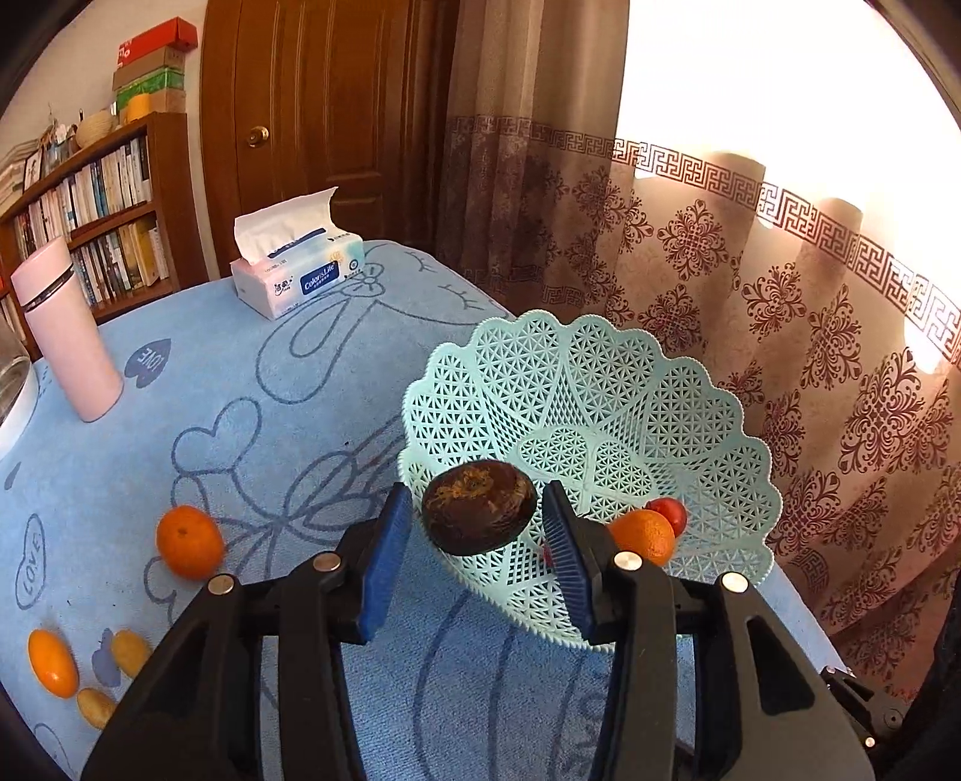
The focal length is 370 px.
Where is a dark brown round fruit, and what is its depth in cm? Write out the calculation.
Position in the image: (478, 505)
Opposite edges: (423, 520), (535, 492)
Apparent size = √((535 - 423)² + (520 - 492)²) = 115 px
True size ≈ 3.5 cm
Depth = focal length × true size / apparent size = 370 × 3.5 / 115 = 11.3 cm
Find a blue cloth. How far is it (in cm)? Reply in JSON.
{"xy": [271, 426], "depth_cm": 22.0}
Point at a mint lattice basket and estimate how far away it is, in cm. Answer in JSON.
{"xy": [585, 405], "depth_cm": 25.4}
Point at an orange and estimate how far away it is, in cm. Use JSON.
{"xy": [645, 532], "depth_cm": 15.3}
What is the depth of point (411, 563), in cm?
17.0
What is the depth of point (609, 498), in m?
0.205
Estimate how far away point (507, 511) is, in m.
0.104
